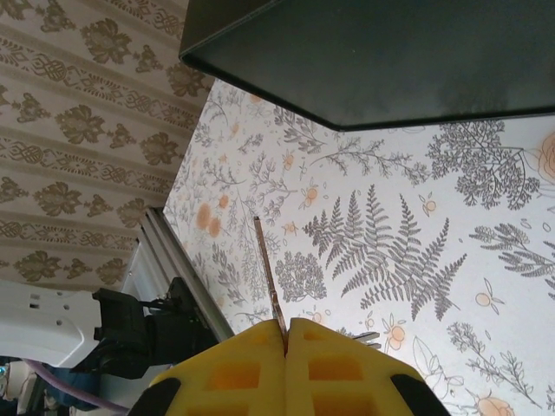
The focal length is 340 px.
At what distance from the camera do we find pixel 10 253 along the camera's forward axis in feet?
1.94

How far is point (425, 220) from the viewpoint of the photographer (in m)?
0.26

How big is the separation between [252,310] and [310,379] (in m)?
0.34

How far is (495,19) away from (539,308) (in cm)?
16.1

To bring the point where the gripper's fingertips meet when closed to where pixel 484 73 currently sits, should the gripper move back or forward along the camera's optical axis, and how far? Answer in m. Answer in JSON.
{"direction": "forward", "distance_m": 0.084}

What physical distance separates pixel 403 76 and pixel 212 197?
1.181ft

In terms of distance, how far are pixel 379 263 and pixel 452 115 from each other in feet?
0.41

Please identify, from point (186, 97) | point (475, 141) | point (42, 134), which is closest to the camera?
point (475, 141)

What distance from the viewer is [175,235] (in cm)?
58.6

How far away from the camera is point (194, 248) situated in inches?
20.29

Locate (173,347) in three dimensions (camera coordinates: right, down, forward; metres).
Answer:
(-0.132, 0.173, 0.418)

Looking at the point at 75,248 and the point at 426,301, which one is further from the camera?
the point at 75,248

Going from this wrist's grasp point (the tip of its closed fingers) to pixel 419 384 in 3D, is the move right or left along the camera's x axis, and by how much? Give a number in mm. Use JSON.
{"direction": "right", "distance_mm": 24}

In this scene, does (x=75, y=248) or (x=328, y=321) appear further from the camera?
(x=75, y=248)

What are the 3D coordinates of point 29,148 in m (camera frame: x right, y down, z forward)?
(-0.402, -0.095, 0.538)

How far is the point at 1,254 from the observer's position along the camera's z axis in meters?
0.58

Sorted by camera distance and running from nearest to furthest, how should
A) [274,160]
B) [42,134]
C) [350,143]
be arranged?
1. [350,143]
2. [274,160]
3. [42,134]

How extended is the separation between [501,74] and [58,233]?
0.70 m

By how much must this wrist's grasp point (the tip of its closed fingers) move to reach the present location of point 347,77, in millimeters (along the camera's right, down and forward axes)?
(40, -115, 112)

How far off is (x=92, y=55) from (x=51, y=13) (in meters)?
0.07

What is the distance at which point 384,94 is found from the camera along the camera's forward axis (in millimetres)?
225

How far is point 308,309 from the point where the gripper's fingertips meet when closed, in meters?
0.24

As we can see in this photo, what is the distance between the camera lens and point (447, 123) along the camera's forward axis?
25.6 centimetres

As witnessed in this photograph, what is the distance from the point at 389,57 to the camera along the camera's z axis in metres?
0.17

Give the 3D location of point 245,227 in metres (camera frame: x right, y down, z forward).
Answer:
(-0.043, 0.025, 0.426)

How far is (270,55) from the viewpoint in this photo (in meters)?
0.19

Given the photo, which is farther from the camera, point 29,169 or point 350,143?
point 29,169
